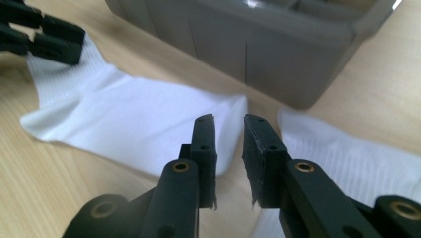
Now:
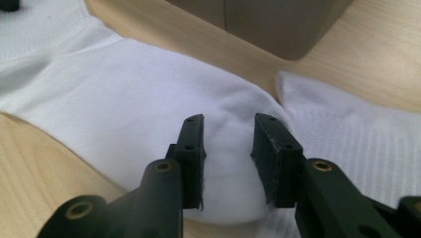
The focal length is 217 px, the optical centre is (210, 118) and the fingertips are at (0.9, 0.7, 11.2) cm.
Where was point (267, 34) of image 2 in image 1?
[280, 89]
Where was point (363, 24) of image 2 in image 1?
[359, 79]
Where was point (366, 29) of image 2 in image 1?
[361, 84]
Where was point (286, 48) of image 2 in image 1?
[296, 99]
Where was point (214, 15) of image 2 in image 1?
[237, 72]
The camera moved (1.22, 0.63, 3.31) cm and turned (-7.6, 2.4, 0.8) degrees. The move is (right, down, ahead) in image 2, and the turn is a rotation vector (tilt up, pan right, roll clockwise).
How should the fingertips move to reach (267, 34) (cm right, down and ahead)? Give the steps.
In image 1: (280, 89)
Lens distortion: small
Corrected for the turn = (280, 89) rotated by (7.6, -2.4, -0.8) degrees = (271, 59)
Disparity in y = 59 - 34 = 25 px
Pixels from centre = 59 - 118 = -59 px
Depth = (focal length × move down - pixels from centre × move ahead) / disparity = (217 × 0.63 - (-59) × 3.31) / 25 = (136.71 - (-195.29)) / 25 = 332 / 25 = 13.3 cm
Right of the camera = (x - centre x) × depth / focal length = (267 - 210) × 13.3 / 217 = 3.5 cm
Down from the camera = (y - centre y) × depth / focal length = (34 - 118) × 13.3 / 217 = -5.1 cm
From the fingertips = (right, down, depth) - fingertips = (3.5, -5.1, 13.3) - (0.9, 0.7, 11.2) = (2.6, -5.8, 2.1) cm
Would closing now pinch that exact spot? no
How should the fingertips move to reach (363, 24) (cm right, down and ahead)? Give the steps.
In image 1: (359, 79)
Lens distortion: small
Corrected for the turn = (359, 79) rotated by (7.6, -2.4, -0.8) degrees = (350, 48)
Disparity in y = 48 - 24 = 24 px
Pixels from centre = 48 - 118 = -70 px
Depth = (focal length × move down - pixels from centre × move ahead) / disparity = (217 × 0.63 - (-70) × 3.31) / 24 = (136.71 - (-231.7)) / 24 = 368.41 / 24 = 15.4 cm
Right of the camera ≈ 11.1 cm
Down from the camera ≈ -6.8 cm
From the fingertips = (right, down, depth) - fingertips = (11.1, -6.8, 15.4) - (0.9, 0.7, 11.2) = (10.2, -7.5, 4.2) cm
Would closing now pinch that exact spot? no
